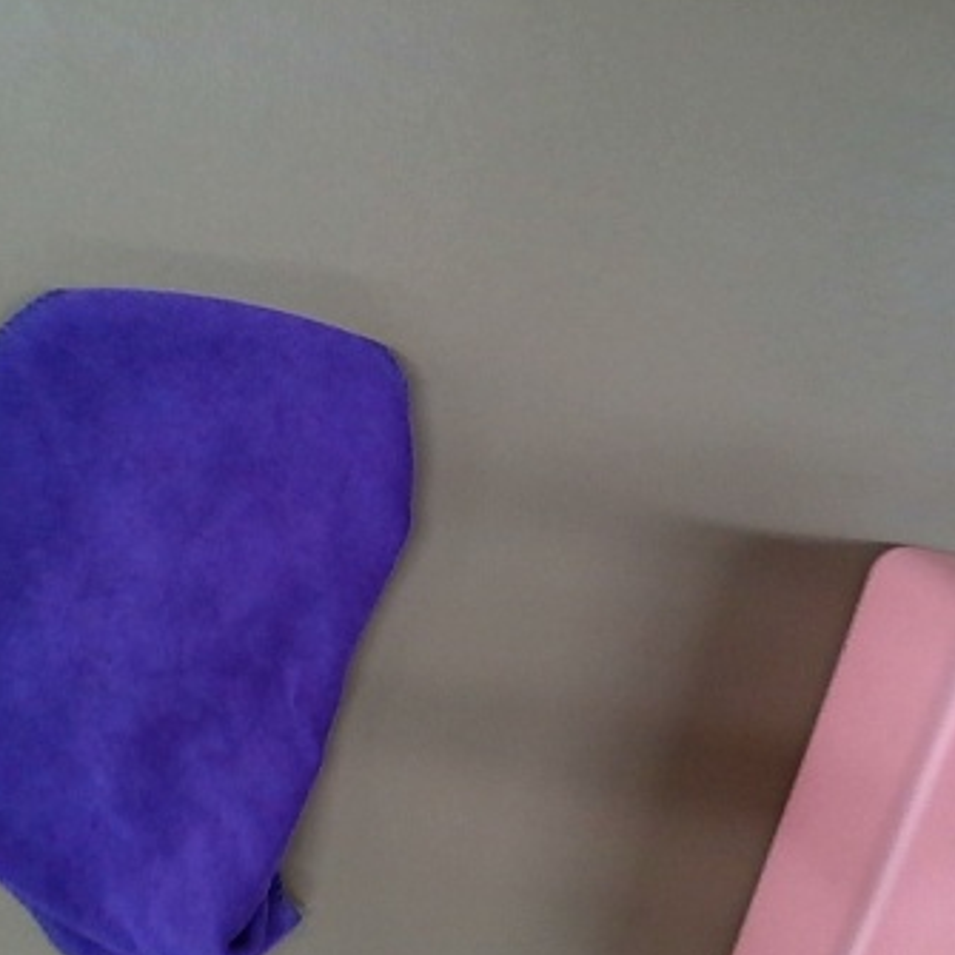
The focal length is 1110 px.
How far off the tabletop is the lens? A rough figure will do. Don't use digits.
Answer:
Forty centimetres.
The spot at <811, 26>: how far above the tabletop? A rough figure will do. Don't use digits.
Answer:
Zero centimetres.
